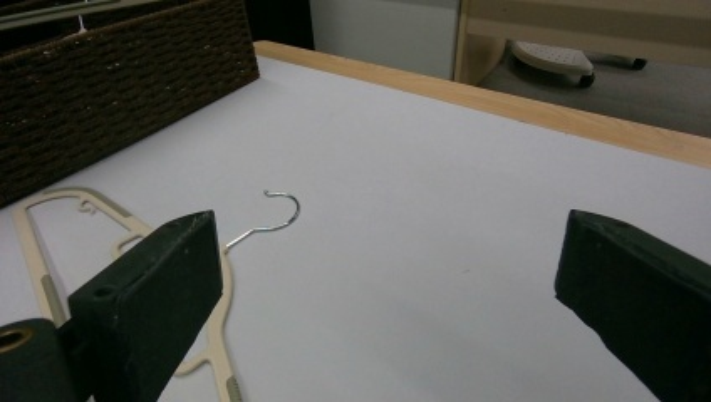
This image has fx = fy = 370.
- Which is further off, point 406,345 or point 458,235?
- Between point 406,345 and point 458,235, the one lying at greater depth is point 458,235.
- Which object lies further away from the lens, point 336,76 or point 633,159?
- Given point 336,76 and point 633,159, the farther one from the lens is point 336,76.
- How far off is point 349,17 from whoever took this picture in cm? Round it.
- The camera sees point 349,17 at a depth of 165 cm.
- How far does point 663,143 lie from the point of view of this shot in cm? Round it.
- The camera is separated from point 663,143 by 39 cm.
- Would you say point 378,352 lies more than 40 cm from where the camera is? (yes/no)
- No.
